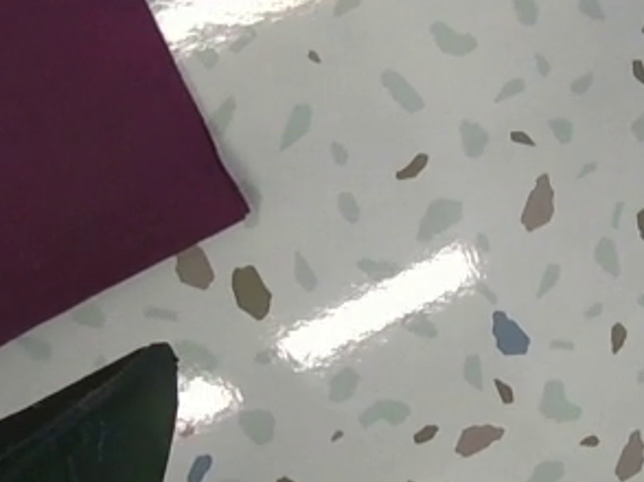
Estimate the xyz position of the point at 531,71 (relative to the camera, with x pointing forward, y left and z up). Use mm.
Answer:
(326, -80, 65)

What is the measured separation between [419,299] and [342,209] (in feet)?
0.151

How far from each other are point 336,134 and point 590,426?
0.161 metres

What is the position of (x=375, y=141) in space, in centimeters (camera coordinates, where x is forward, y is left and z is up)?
(31.8, -2.0, 3.6)

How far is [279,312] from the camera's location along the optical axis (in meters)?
0.319

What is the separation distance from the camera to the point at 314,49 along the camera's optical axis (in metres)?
0.310

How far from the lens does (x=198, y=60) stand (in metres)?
0.303

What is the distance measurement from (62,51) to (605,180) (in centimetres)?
20.5

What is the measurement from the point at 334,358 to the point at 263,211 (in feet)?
0.200

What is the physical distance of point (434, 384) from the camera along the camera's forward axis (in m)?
0.334

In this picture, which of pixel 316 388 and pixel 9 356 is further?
pixel 316 388

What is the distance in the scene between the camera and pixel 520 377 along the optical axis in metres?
0.341

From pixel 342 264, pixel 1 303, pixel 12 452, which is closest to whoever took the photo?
pixel 12 452

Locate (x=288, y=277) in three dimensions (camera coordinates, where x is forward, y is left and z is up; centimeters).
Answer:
(31.8, 1.2, -1.3)

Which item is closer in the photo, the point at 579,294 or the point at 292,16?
the point at 292,16

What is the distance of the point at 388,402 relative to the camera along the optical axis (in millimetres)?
331

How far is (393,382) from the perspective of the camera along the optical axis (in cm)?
33.1

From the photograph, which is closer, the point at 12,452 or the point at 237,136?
the point at 12,452

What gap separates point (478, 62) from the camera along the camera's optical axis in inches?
12.67

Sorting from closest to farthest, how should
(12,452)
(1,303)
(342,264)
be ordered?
(12,452)
(1,303)
(342,264)

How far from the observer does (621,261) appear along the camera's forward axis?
342 millimetres

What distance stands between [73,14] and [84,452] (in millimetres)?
212

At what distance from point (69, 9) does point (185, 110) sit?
0.048 metres
